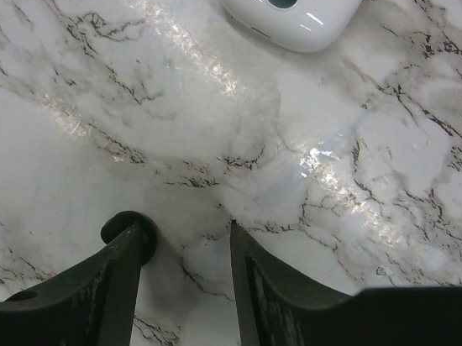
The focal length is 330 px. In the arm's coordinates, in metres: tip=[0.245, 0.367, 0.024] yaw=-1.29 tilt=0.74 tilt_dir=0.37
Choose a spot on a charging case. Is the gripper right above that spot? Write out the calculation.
Charging case: at (301, 19)
Where the gripper would land: (187, 230)
Gap right in the image ~ 0.046 m
Gap up in the image ~ 0.084 m
Image right, in the arm's axes = (cos(yaw), sin(yaw)) = (cos(-1.29), sin(-1.29)) = (0.277, -0.961)
Image up, in the arm's axes = (-sin(yaw), cos(yaw)) = (0.961, 0.277)
Move = gap right * image right + gap up * image up = 0.046 * (0.277, -0.961) + 0.084 * (0.961, 0.277) = (0.093, -0.021) m
New position = tip + move = (0.245, 0.367) + (0.093, -0.021) = (0.338, 0.346) m
Distance to move = sqrt(0.093**2 + (-0.021)**2) = 0.095 m
Lined up (within 0.02 m)? 0.095 >= 0.02, so no
